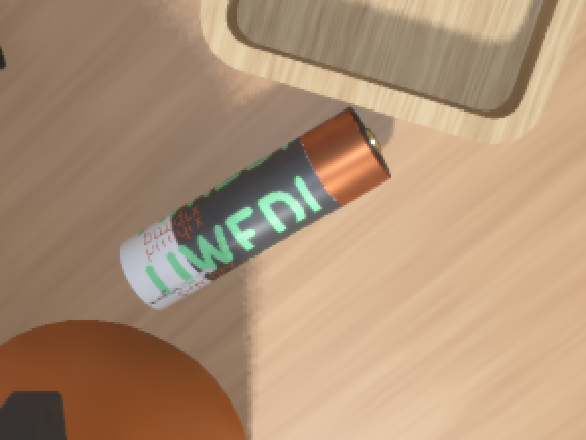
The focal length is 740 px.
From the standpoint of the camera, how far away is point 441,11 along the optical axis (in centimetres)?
18.0

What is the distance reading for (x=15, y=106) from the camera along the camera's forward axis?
0.20m

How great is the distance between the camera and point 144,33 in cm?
19.2

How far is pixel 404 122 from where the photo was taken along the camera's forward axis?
192 millimetres

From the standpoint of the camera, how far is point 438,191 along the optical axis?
0.20m

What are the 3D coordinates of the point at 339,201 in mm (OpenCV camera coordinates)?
(12, -5, 181)

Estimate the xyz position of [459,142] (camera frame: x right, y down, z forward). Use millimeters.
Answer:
(44, -20, 192)

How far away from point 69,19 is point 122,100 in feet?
0.08

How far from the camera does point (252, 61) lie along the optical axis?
0.17m

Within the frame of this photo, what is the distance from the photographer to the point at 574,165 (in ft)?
0.62

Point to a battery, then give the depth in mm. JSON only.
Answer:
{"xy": [254, 209], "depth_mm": 181}

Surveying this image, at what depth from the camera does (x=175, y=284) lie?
18.9 centimetres

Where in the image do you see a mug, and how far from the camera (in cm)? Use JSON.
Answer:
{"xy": [120, 424], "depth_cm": 17.5}

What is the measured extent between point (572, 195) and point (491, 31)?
0.163 feet
